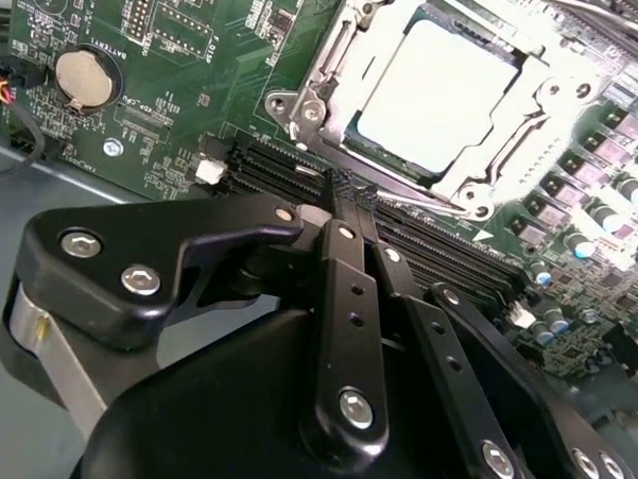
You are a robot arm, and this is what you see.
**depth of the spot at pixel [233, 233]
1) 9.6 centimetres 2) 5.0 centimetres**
1) 9.6 centimetres

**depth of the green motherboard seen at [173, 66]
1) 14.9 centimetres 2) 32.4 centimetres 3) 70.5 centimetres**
1) 14.9 centimetres

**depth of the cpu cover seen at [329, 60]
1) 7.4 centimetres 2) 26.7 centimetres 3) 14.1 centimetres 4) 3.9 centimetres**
3) 14.1 centimetres

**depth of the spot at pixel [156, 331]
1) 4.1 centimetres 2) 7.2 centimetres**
2) 7.2 centimetres

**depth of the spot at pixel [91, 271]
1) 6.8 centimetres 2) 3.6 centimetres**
1) 6.8 centimetres

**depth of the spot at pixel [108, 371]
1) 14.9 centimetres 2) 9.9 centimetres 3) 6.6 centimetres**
3) 6.6 centimetres

